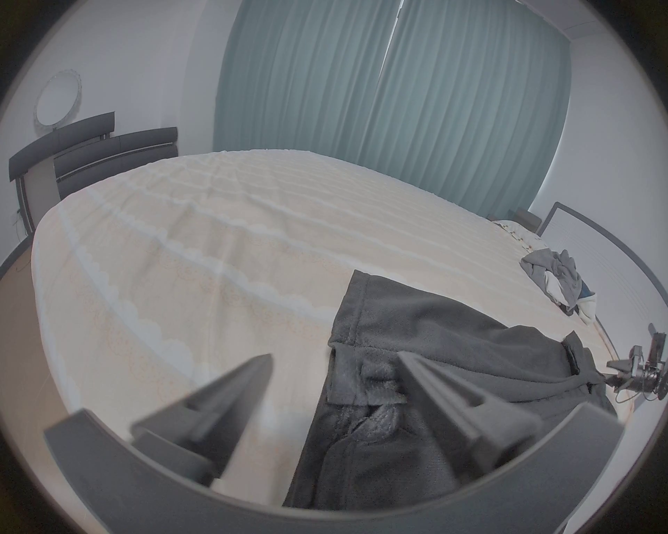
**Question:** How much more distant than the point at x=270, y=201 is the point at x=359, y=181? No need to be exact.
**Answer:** approx. 33 centimeters

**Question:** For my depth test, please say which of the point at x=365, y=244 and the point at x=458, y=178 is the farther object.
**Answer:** the point at x=458, y=178

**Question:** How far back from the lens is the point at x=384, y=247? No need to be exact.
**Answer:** approx. 25 centimeters

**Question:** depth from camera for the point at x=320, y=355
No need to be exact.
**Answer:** approx. 11 centimeters

